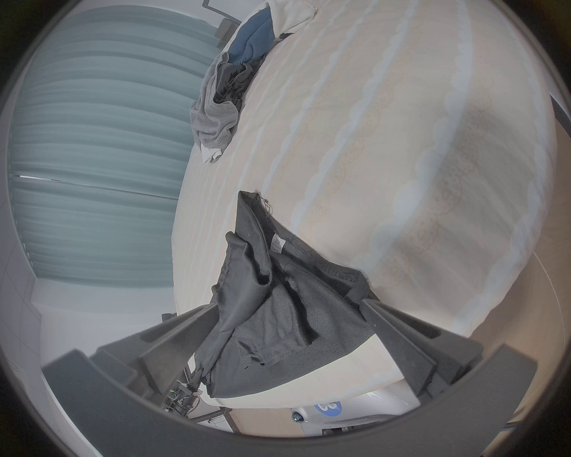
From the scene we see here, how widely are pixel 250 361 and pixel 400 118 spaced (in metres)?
0.296

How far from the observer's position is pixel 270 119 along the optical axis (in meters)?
0.210

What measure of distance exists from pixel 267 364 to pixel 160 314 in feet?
8.671

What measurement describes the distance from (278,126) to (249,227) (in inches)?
5.75

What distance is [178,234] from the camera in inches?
33.75

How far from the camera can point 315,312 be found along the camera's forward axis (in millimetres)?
117

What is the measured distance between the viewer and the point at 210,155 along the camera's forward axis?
14.23 inches

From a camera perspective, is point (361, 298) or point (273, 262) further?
point (273, 262)

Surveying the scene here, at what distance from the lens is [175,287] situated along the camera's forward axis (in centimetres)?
89.5

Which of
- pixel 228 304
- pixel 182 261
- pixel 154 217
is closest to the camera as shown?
pixel 228 304

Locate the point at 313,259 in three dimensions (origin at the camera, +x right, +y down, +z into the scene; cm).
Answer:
(2.5, 2.6, 13.1)

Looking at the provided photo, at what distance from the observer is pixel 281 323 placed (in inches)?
5.31

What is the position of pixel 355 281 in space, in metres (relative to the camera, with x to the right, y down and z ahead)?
(0.050, 0.036, 0.099)

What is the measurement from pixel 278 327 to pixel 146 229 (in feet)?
6.654

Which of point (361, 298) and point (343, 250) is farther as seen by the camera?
point (343, 250)

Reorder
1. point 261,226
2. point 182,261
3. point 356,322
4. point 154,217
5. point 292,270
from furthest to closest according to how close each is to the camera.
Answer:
point 154,217
point 182,261
point 261,226
point 292,270
point 356,322

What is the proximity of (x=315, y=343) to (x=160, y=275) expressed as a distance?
2643 millimetres

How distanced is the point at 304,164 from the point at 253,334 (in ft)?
0.689

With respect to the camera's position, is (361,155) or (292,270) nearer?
(361,155)

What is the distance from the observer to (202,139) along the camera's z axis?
0.319 metres

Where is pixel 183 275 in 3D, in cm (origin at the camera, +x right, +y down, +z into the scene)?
(-47.3, 21.2, 62.3)

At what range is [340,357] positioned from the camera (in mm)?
96

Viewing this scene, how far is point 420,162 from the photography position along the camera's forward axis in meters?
0.075
